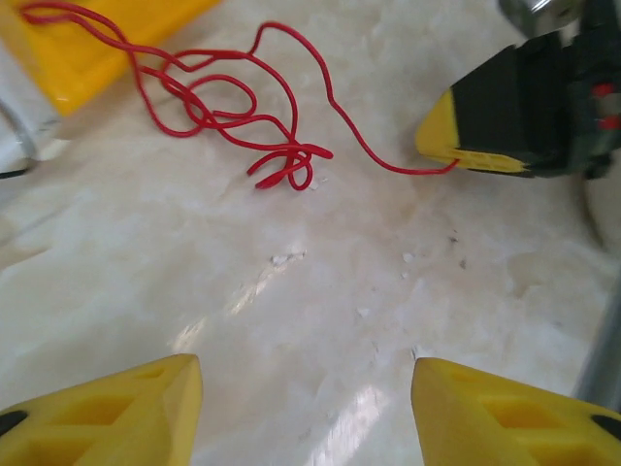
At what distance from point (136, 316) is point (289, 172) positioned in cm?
10.7

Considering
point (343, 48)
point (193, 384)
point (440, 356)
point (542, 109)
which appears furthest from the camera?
point (343, 48)

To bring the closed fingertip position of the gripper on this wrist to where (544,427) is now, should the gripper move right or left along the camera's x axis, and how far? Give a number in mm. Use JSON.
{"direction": "right", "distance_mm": 40}

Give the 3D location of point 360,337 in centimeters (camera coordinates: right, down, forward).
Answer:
(3.0, 5.4, 20.4)

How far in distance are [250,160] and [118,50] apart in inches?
3.16

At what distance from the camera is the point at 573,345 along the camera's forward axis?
26.2 centimetres

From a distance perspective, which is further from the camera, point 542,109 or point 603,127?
point 542,109

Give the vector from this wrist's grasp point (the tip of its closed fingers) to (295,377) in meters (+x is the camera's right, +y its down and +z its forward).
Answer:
(-0.005, 0.034, 0.091)

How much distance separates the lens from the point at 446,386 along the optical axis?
0.245 feet

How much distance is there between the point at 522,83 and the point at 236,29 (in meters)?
0.170

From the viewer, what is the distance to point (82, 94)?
156mm

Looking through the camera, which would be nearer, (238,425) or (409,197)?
(238,425)

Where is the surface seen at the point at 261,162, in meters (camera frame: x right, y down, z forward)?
(-0.024, -0.041, 0.212)

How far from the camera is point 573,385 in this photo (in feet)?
0.820

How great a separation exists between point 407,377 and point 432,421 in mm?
134

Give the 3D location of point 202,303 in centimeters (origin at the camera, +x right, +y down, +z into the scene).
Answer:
(-4.8, 3.2, 18.0)

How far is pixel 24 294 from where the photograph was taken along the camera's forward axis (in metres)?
0.154

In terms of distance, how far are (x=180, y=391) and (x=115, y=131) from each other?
0.154m

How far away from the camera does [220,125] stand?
0.210 metres

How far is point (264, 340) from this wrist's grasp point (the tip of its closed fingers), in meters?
0.095

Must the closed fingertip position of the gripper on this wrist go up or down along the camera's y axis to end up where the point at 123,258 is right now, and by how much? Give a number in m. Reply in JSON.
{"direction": "up", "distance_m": 0.024}

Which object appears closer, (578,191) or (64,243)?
(64,243)

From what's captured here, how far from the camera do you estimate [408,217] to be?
0.243m

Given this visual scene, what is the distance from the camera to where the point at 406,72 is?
28.9 centimetres

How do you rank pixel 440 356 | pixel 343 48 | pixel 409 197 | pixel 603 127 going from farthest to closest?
pixel 343 48 → pixel 409 197 → pixel 440 356 → pixel 603 127

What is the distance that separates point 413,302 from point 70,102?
7.78 inches

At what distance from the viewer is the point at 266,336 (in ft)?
0.610
